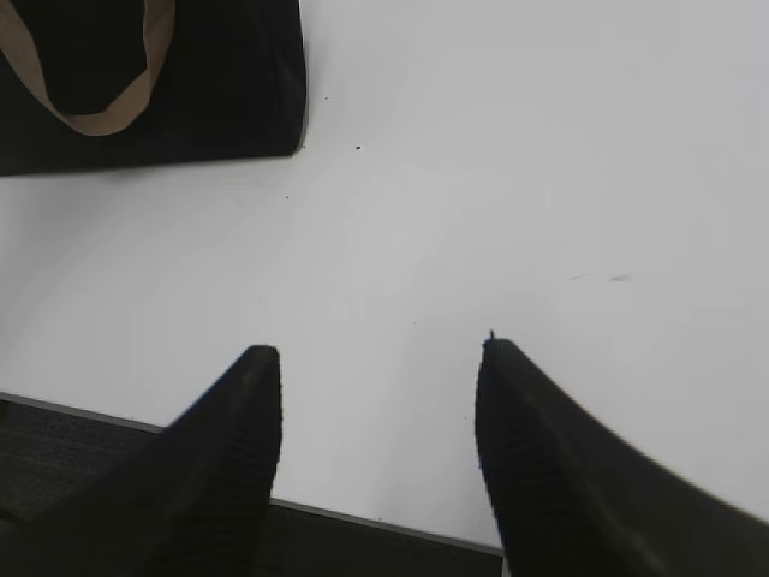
**My fingers vs the bag at 139,81: how far apart, left to right?**
16.2 cm to the left to line up with the bag at 139,81.

**Measured only along the gripper's pointing direction, how far away from the fingertips is the bag at 139,81?**
33.6 cm more.

**To aim at the bag at 139,81, must I shift up or down in what my camera sees?**
Go up.

